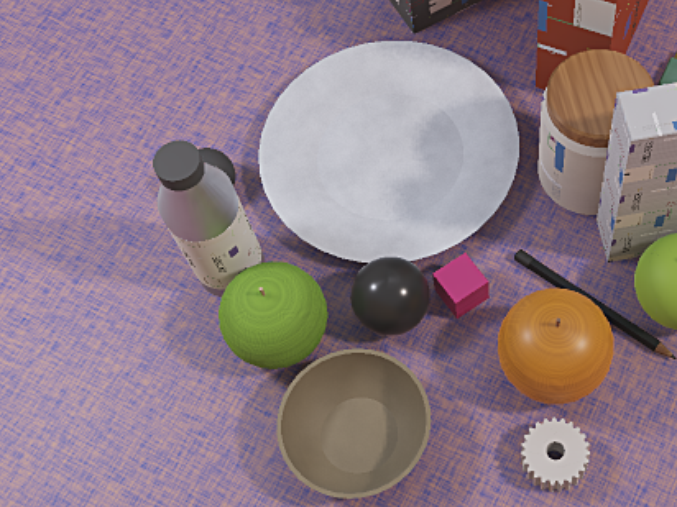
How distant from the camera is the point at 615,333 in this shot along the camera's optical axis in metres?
0.776

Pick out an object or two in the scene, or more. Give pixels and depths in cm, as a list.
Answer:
- plug (676, 68): 85.8 cm

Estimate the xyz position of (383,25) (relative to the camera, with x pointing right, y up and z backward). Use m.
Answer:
(0.038, 0.193, -0.925)

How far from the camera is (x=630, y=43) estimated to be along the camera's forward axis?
0.885 metres

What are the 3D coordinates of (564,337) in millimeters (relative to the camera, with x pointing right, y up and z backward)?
(147, -55, -704)

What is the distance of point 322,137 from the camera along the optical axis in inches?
34.59

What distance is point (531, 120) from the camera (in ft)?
2.836

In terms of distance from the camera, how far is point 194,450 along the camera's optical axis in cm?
78.2

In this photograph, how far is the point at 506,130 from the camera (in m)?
0.845

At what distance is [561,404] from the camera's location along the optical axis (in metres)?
0.734

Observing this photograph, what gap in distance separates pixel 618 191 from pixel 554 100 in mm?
78

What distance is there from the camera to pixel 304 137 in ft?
2.872
